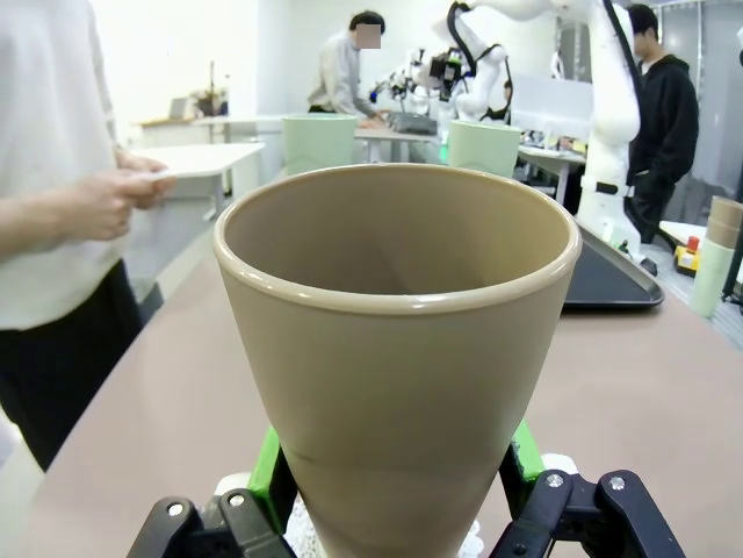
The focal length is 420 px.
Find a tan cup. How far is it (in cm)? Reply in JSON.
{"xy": [406, 276], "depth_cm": 13.4}
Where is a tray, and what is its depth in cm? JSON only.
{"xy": [610, 284], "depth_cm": 45.6}
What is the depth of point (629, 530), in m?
0.07
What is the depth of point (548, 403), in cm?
27.4
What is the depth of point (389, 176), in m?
0.12
